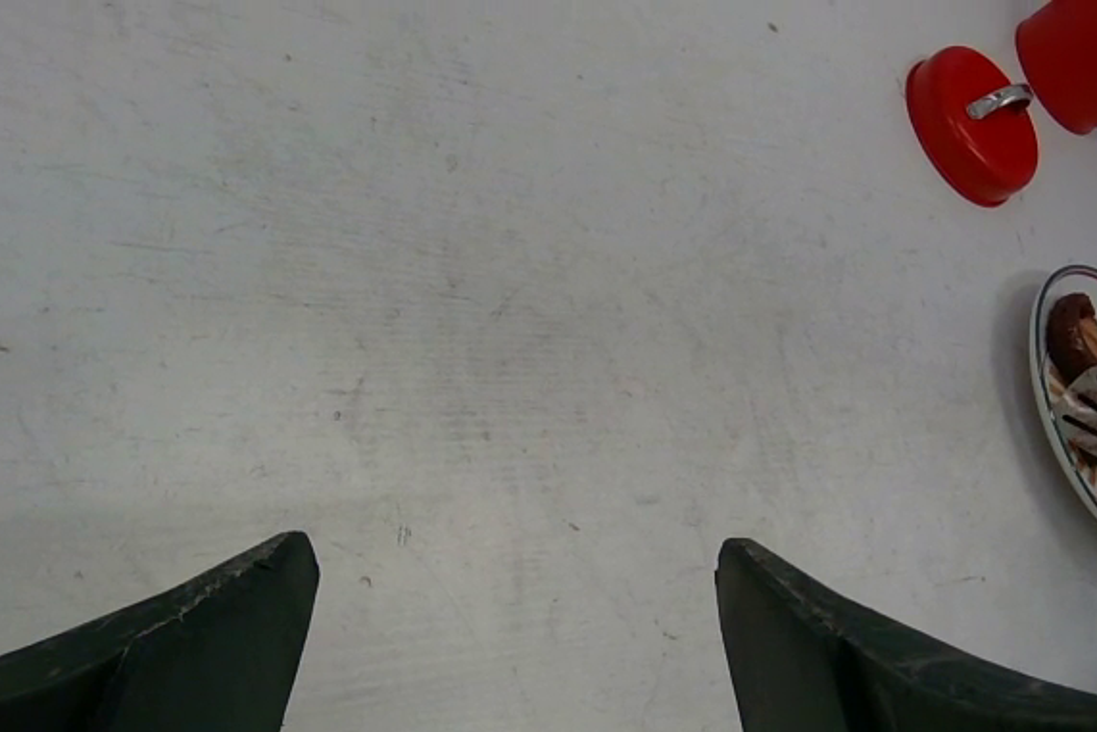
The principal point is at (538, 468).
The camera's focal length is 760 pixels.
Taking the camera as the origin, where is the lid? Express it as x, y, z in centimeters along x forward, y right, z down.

(47.2, 27.0, -22.9)

